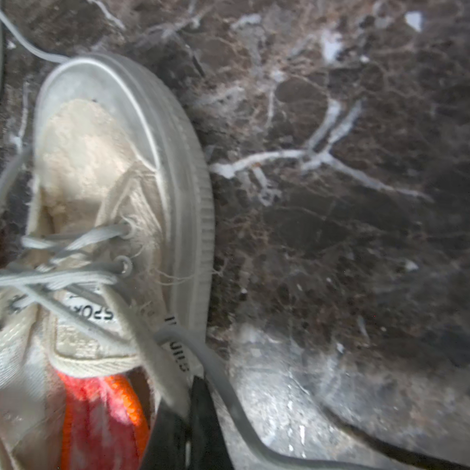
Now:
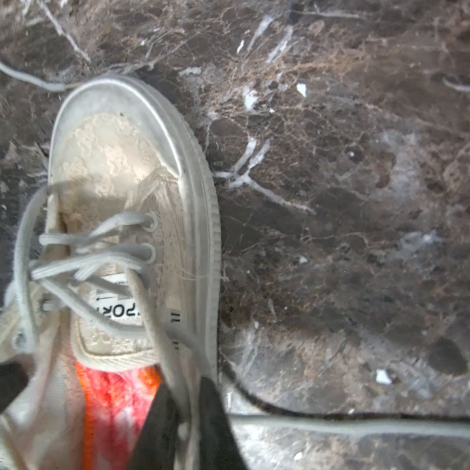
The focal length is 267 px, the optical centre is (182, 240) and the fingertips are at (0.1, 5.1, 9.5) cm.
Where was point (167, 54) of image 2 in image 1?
[215, 4]
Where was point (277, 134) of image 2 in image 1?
[373, 91]
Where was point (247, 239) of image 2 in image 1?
[327, 237]
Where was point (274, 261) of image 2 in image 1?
[367, 267]
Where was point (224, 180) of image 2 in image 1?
[294, 161]
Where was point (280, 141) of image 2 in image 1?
[377, 102]
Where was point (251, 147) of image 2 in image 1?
[334, 113]
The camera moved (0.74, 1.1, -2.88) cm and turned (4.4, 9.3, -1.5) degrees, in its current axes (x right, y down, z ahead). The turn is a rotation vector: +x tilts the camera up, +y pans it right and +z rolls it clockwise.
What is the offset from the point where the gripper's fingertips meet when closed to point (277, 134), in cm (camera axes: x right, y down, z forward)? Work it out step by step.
In image 1: (373, 91)
Lens distortion: small
Without the rotation = (373, 91) rotated by (-4.4, -9.3, 1.5) degrees = (312, 133)
Parallax in x = 312 - 277 = 35 px
Pixels from centre = 312 - 182 = 130 px
Depth = (focal length * move right - pixels from centre * move ahead) / parallax = (267 * 0.74 - 130 * (-2.88)) / 35 = (197.58 - (-374.4)) / 35 = 571.98 / 35 = 16.3 cm
Right of the camera: about 5.8 cm
Down from the camera: about -6.1 cm
Offset = (right, down, depth) - fingertips = (5.8, -6.1, 16.3) - (0.1, 5.1, 9.5) = (5.7, -11.2, 6.8) cm
Would the fingertips close on that exact spot? no
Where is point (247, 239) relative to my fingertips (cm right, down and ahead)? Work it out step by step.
In image 1: (327, 237)
Lens distortion: small
Without the rotation = (327, 237) rotated by (-4.4, -9.3, 1.5) degrees = (275, 260)
Parallax in x = 275 - 247 = 28 px
Pixels from centre = 275 - 182 = 93 px
Depth = (focal length * move right - pixels from centre * move ahead) / parallax = (267 * 0.74 - 93 * (-2.88)) / 28 = (197.58 - (-267.84)) / 28 = 465.42 / 28 = 16.6 cm
Right of the camera = (x - centre x) * depth / focal length = (247 - 182) * 16.6 / 267 = 4.0 cm
Down from the camera = (y - centre y) * depth / focal length = (239 - 240) * 16.6 / 267 = -0.1 cm
Offset = (right, down, depth) - fingertips = (4.0, -0.1, 16.6) - (0.1, 5.1, 9.5) = (3.9, -5.2, 7.1) cm
Would the fingertips close on that exact spot? no
